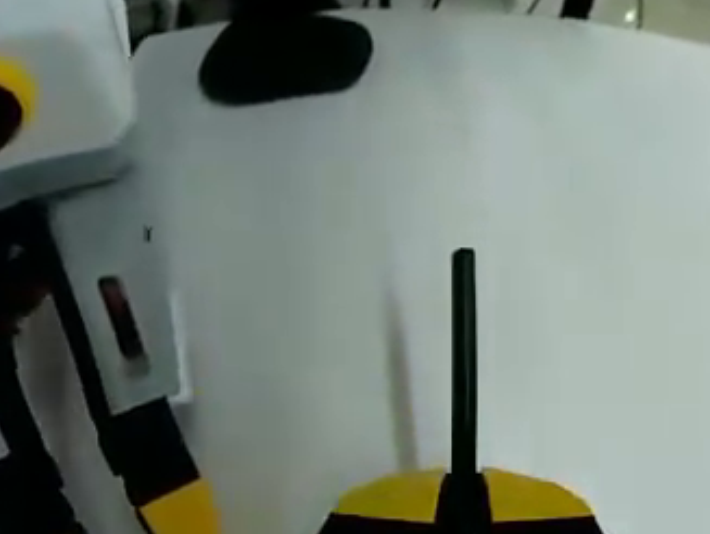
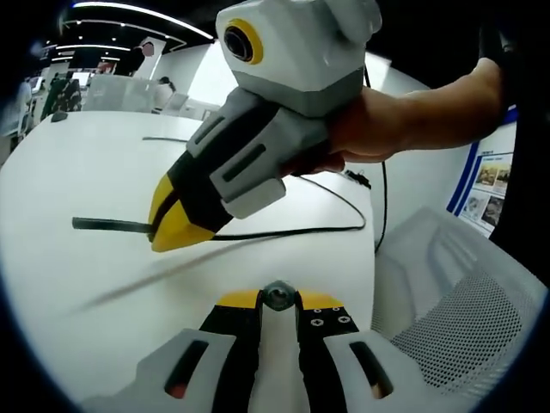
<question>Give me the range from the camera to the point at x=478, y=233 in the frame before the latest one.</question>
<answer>8 in</answer>
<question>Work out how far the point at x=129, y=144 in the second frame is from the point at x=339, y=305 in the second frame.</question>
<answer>18 in</answer>
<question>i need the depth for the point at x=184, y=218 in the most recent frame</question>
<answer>4 in</answer>
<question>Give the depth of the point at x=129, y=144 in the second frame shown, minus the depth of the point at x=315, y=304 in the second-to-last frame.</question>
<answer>4 in</answer>
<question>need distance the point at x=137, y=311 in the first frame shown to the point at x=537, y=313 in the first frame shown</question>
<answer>6 in</answer>
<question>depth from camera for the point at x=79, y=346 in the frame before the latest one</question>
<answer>4 in</answer>
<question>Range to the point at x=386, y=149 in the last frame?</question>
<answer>4 in</answer>
